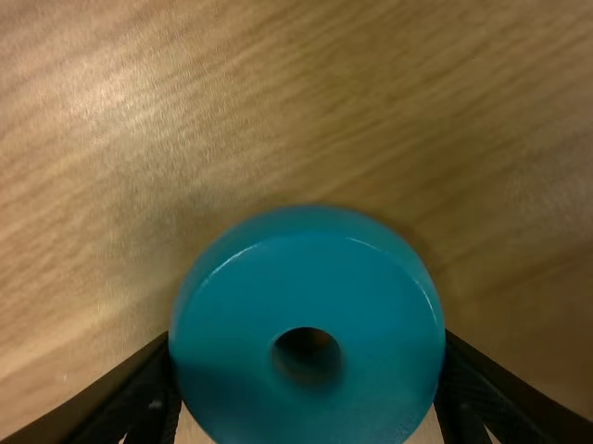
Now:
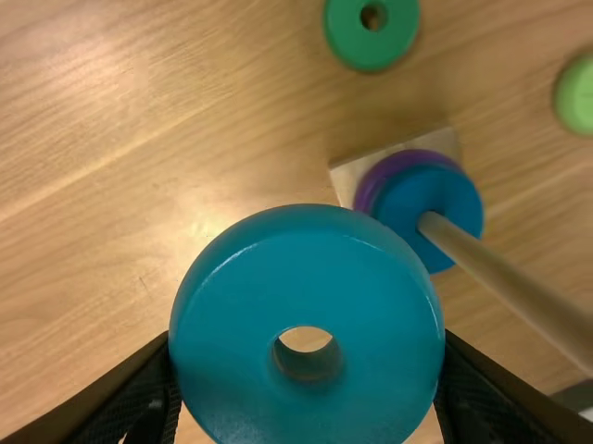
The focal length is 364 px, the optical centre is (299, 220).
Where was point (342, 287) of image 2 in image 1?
moved
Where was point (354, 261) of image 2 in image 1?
moved
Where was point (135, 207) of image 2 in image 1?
hidden
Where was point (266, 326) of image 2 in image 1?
moved
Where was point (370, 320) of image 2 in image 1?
moved
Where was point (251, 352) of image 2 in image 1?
moved
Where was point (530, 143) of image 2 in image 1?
out of view
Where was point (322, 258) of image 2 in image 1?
moved
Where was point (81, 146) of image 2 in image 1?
[21, 295]
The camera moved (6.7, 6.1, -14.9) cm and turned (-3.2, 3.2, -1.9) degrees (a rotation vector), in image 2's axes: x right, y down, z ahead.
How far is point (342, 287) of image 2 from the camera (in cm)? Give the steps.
Match in image 1: it moved, so can't triangulate
Depth by eye ≈ 7.3 cm
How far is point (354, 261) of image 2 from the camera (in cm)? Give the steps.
Match in image 1: it moved, so can't triangulate
Depth by eye ≈ 7.2 cm
